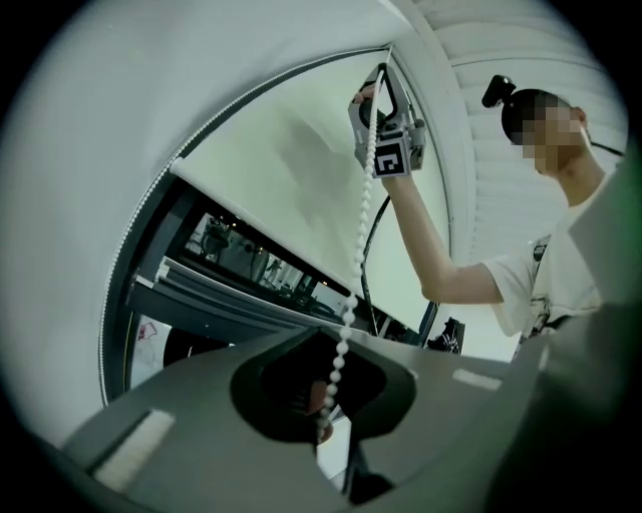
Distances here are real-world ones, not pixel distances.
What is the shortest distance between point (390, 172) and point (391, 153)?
2.9cm

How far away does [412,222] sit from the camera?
0.261m

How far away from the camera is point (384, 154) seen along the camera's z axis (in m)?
0.184

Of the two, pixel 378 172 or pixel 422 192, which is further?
pixel 422 192

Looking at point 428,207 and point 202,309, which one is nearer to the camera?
point 202,309

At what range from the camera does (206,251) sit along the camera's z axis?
0.735 ft

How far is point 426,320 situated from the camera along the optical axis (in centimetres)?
161.8

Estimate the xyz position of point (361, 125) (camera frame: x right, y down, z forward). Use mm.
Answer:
(60, -189, 176)

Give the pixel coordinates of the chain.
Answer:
(360, 241)

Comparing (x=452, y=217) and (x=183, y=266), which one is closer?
(x=183, y=266)

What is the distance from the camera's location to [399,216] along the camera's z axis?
269 millimetres

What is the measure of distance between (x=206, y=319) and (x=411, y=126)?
479mm

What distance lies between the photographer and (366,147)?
0.192 metres

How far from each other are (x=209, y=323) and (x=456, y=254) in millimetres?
2625

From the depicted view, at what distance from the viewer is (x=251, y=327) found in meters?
0.281

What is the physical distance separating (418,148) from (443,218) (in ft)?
4.322

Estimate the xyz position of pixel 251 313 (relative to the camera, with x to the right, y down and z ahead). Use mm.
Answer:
(-139, 118, 279)

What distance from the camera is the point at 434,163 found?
2.718 ft
